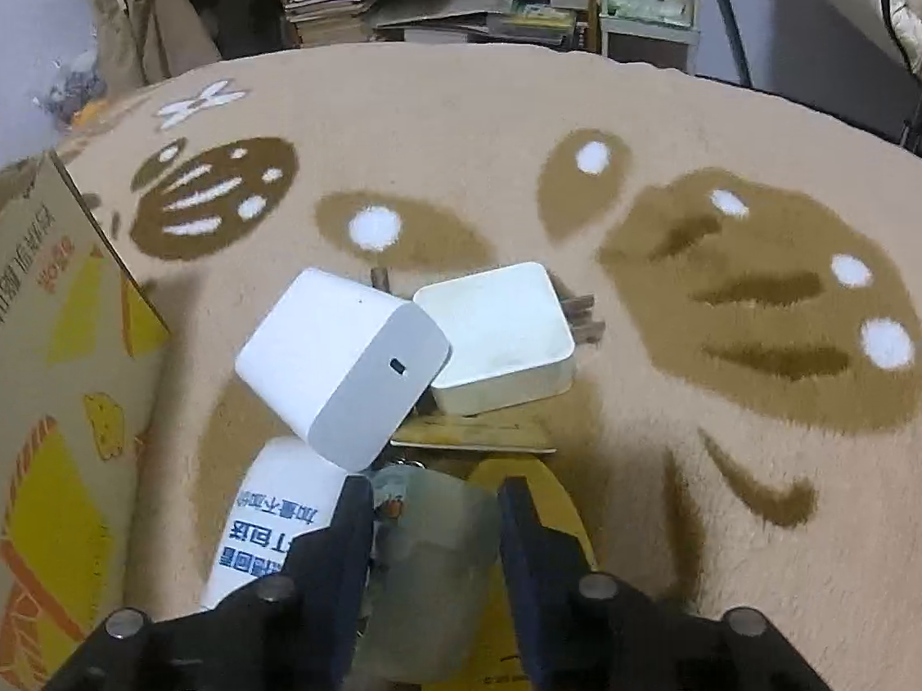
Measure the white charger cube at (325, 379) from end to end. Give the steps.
Real size ≈ 4.8 cm
Opposite edges: (290, 428), (388, 294)
Apparent size = √((388 − 290)² + (428 − 294)²) = 166 px
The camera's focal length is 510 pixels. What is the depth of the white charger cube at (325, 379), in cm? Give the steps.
Depth = focal length × real size / apparent size = 510 × 4.8 / 166 = 14.7 cm
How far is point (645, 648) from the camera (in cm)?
6.2
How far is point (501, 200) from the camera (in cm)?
22.9
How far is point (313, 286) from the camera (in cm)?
16.9
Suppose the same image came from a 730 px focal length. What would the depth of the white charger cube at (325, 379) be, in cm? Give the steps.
Depth = focal length × real size / apparent size = 730 × 4.8 / 166 = 21.1 cm
